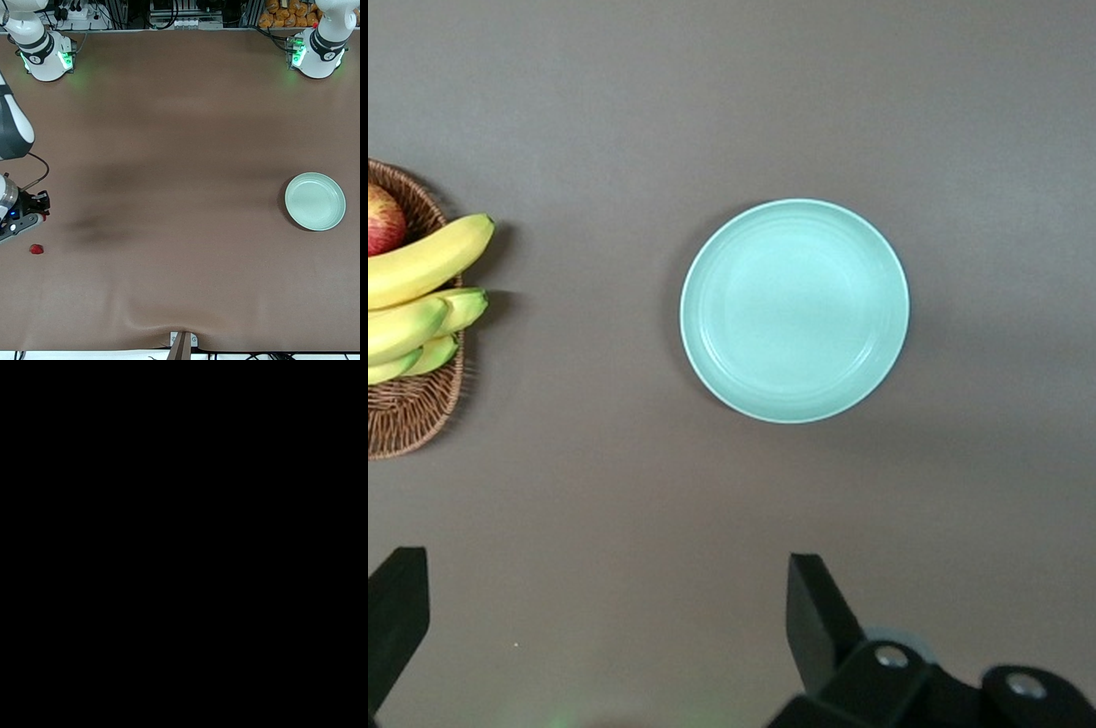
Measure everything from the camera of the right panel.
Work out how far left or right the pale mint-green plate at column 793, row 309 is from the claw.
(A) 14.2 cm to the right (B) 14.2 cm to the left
A
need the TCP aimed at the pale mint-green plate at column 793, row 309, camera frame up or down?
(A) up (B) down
A
